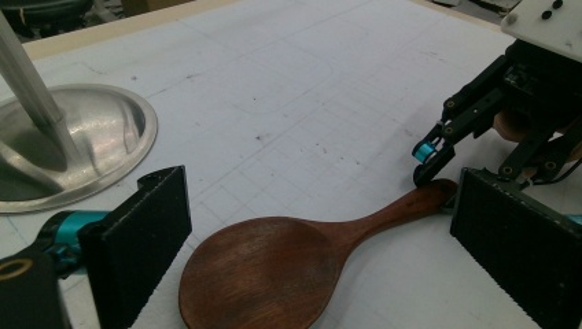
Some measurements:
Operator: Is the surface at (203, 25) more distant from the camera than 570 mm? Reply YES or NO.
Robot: NO
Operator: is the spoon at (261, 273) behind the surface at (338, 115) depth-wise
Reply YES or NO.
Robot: NO
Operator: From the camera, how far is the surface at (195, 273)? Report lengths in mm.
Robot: The surface at (195, 273) is at a depth of 165 mm.
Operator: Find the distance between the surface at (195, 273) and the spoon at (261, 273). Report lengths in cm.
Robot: As the crow flies, the surface at (195, 273) to the spoon at (261, 273) is 3.7 cm.
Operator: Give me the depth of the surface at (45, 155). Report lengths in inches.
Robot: The range from the camera to the surface at (45, 155) is 8.5 in.
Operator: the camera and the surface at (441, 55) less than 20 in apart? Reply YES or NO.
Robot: YES
